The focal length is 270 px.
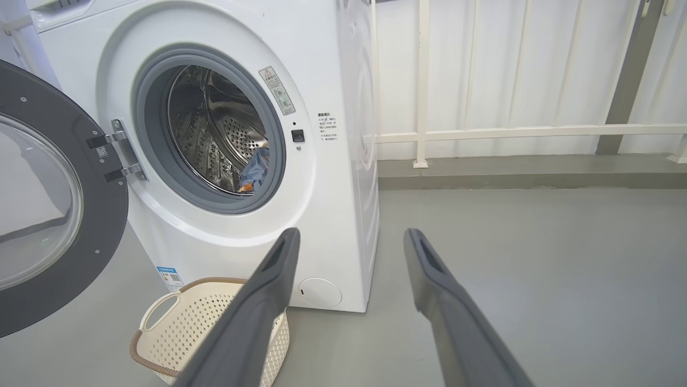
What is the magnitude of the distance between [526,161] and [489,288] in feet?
2.66

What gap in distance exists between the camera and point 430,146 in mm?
1298

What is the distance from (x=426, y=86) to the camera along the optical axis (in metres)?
1.10

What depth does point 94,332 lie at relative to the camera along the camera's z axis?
2.236 feet

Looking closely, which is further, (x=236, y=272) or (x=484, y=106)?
(x=484, y=106)

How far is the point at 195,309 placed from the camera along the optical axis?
2.064ft

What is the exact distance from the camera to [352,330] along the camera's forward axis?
607 millimetres

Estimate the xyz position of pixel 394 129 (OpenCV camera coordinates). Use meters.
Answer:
(0.246, -0.297, 1.233)

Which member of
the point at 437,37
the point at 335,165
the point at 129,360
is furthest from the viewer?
the point at 437,37

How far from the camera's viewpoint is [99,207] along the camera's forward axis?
19.71 inches

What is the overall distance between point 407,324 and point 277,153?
47.6cm

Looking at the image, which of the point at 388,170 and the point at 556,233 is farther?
the point at 388,170

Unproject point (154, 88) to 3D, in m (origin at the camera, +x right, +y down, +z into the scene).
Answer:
(-0.355, -0.198, 0.491)

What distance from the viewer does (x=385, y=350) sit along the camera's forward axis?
0.56m

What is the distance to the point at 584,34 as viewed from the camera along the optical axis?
91.2 cm

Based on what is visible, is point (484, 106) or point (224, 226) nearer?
point (224, 226)

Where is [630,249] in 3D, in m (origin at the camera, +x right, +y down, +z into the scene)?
(0.835, 0.163, 0.728)

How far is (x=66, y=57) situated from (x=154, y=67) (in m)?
0.17

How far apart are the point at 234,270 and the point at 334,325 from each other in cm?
27.2

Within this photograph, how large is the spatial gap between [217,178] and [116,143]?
10.10 inches

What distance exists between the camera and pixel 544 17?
3.049 ft

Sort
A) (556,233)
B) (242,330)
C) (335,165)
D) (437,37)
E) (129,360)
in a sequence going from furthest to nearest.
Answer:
(437,37)
(556,233)
(129,360)
(335,165)
(242,330)

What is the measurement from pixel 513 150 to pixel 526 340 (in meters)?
0.96
